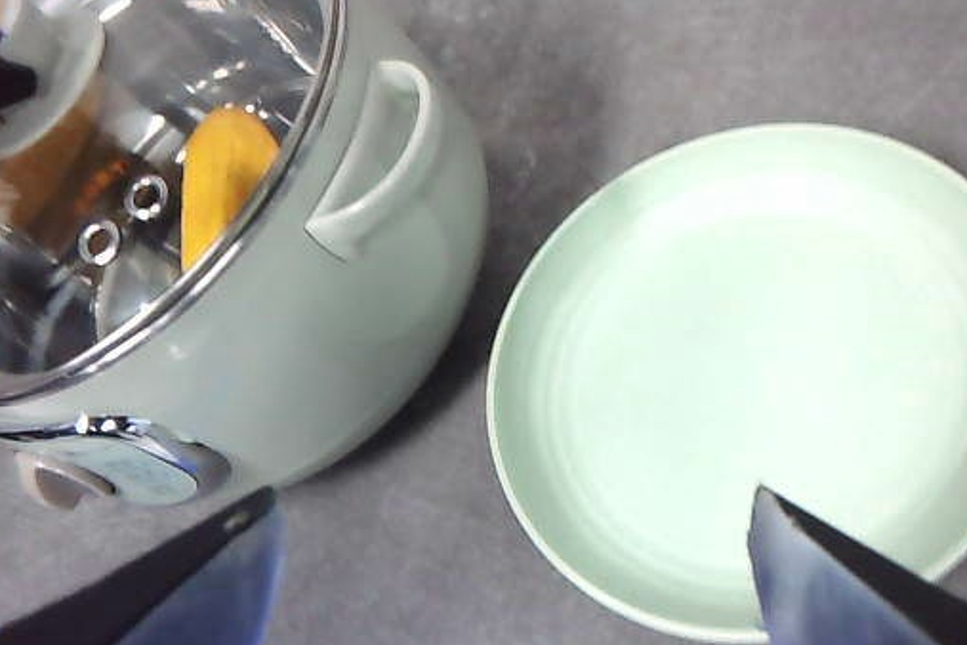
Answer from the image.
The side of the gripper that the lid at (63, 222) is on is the left.
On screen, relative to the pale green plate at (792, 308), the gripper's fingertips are lower.
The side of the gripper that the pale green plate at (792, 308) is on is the right.
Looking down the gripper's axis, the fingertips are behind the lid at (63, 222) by 11.2 inches.
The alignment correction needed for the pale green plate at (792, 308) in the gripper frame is 4.2 inches right and 1.4 inches down.
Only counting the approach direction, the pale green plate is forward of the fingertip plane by 7.8 inches.
